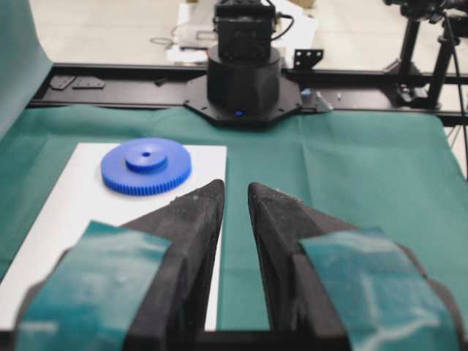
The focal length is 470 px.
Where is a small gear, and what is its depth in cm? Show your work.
Location: (147, 166)
Endpoints: (101, 167), (191, 167)
Size in pixels = 191 - 101 = 90 px
True size ≈ 13.3 cm
Distance from the camera = focal length × true size / size in pixels = 470 × 13.3 / 90 = 69.5 cm
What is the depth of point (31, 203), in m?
0.65
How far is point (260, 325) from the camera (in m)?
0.48
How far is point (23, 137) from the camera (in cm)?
80.5
